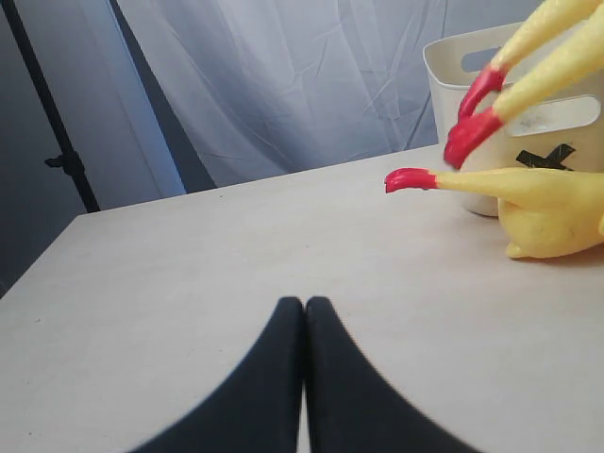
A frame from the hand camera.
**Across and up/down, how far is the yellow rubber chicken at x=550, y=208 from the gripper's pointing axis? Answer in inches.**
The gripper should go 7.9 inches to the right and 2.5 inches down.

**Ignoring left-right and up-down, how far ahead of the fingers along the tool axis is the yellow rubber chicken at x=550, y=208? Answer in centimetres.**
About 25.5 centimetres, forward only.

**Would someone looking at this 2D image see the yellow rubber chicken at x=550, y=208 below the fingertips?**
No.

